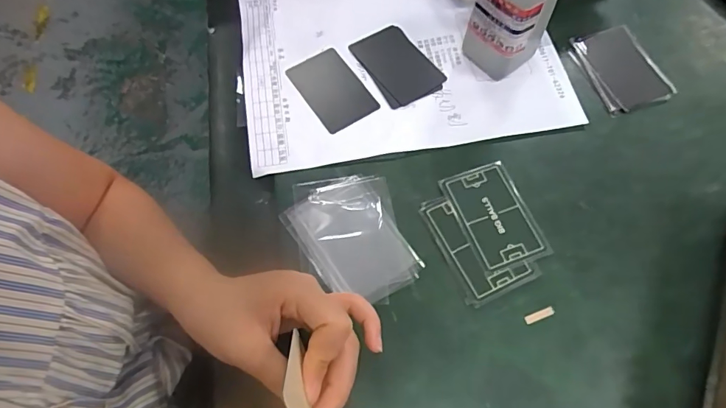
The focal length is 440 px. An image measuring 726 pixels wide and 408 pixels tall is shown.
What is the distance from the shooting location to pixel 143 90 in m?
1.41

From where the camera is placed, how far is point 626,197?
13.87 inches

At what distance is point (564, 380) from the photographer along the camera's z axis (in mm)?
292

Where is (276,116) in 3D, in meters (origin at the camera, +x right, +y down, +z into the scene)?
(-0.076, -0.078, 0.394)

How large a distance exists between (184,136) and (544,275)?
1243 millimetres

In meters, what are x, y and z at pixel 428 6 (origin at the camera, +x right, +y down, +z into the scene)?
(0.068, -0.202, 0.450)

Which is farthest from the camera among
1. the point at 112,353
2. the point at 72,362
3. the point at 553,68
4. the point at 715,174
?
the point at 553,68

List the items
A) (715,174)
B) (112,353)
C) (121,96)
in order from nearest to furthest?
(112,353) < (715,174) < (121,96)

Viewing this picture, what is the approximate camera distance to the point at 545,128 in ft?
1.26

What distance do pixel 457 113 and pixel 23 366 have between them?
0.35 m

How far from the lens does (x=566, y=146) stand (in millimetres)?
376

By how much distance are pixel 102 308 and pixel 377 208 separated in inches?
7.79

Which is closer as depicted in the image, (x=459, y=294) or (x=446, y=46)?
(x=459, y=294)

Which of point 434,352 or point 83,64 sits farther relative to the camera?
point 83,64

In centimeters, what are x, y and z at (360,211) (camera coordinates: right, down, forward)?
(-0.1, 0.6, 34.4)

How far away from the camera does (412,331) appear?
31.3cm

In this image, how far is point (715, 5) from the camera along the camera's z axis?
17.32 inches

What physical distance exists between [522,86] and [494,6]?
87mm

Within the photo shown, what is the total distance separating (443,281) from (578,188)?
142mm

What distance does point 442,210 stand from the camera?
13.85 inches

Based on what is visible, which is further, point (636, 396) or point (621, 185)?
point (621, 185)

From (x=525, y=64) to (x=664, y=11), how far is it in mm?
160

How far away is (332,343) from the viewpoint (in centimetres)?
23.4
